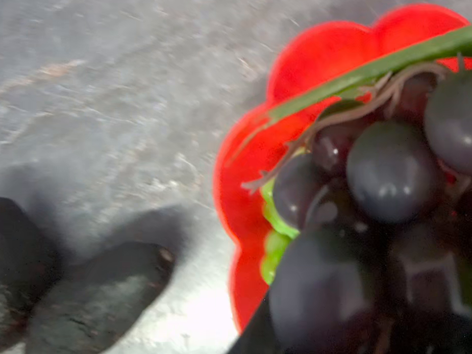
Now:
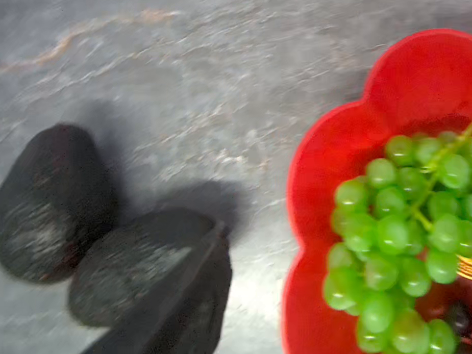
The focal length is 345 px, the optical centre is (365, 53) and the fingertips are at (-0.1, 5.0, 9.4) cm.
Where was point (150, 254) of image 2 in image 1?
[97, 293]
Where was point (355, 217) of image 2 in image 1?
[278, 204]
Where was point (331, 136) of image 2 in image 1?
[247, 140]
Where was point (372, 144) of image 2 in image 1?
[289, 136]
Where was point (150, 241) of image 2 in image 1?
[95, 281]
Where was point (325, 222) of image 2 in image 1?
[257, 216]
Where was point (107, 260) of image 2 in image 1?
[55, 311]
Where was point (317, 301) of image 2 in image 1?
[259, 283]
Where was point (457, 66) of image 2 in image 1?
[347, 52]
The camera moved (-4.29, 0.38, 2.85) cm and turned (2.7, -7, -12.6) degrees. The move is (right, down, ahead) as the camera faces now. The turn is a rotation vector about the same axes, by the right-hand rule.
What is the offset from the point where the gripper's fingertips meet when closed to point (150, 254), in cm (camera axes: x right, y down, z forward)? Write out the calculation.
Match in image 1: (97, 293)
Lens distortion: small, but non-square pixels can throw off triangulation
Estimated depth ≈ 20.5 cm
Right of the camera ≈ -12.8 cm
Down from the camera ≈ 11.2 cm
From the fingertips = (right, down, depth) − fingertips = (-12.8, 11.2, 20.5) − (-0.1, 5.0, 9.4) = (-12.7, 6.2, 11.1) cm
Between the fingers? no
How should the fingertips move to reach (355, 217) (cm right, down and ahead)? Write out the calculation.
Match in image 1: (278, 204)
Lens distortion: small
With the camera's turn undone = (278, 204) rotated by (-2.7, 7, 12.6) degrees = (288, 201)
Parallax in x = 288 − 355 = -67 px
Pixels from centre = 288 − 365 = -77 px
Depth = (focal length × move right − pixels from centre × move ahead) ÷ parallax = (345 × (-4.29) − (-77) × 2.85) ÷ (-67) = (-1480.05 − (-219.45)) ÷ (-67) = -1260.6 ÷ (-67) = 18.8 cm
Right of the camera ≈ -0.5 cm
Down from the camera ≈ 8.4 cm
From the fingertips = (right, down, depth) − fingertips = (-0.5, 8.4, 18.8) − (-0.1, 5.0, 9.4) = (-0.4, 3.4, 9.4) cm
Between the fingers? no
